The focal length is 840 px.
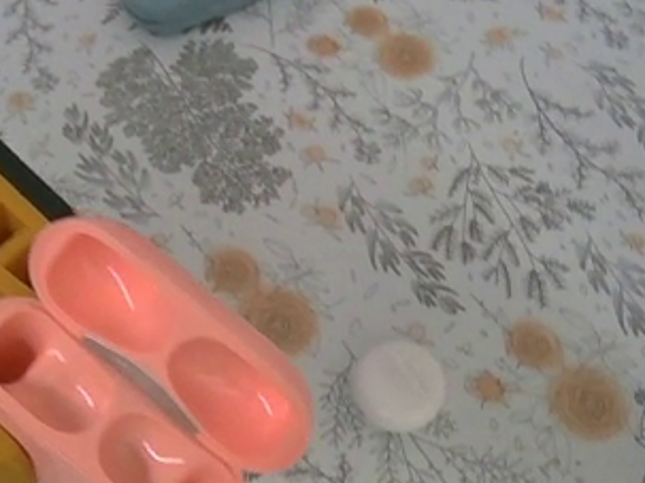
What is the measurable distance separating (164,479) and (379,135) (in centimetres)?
41.7

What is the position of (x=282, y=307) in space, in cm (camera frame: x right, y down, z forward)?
(-2.3, 3.8, 47.5)

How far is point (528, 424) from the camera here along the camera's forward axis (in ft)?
1.463

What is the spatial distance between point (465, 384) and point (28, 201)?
328 mm

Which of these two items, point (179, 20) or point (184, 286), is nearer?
point (184, 286)

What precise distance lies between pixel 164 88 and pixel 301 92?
0.090 metres

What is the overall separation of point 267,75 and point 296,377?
1.456ft

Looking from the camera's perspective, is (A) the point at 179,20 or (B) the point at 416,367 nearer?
(B) the point at 416,367

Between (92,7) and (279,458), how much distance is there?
515mm

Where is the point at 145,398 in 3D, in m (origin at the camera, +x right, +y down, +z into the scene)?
(-0.032, 0.029, 0.149)

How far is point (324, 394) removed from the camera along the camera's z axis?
0.448 m

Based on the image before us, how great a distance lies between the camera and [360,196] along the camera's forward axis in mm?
519

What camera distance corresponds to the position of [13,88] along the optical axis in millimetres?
551

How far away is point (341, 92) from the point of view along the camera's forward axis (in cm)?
56.4

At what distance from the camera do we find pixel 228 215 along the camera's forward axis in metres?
0.506

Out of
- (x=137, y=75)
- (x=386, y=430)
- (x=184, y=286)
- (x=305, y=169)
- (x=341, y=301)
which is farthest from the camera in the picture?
(x=137, y=75)

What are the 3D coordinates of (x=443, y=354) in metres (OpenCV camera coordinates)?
(0.066, 0.063, 0.465)

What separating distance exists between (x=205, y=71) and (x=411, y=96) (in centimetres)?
13.9

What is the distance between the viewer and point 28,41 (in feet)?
1.881

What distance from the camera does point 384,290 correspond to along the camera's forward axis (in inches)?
19.09

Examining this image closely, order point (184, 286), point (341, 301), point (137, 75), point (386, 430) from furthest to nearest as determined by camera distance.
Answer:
point (137, 75) → point (341, 301) → point (386, 430) → point (184, 286)

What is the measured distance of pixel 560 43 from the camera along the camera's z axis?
59.9 cm

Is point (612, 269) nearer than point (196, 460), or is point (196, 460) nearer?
point (196, 460)
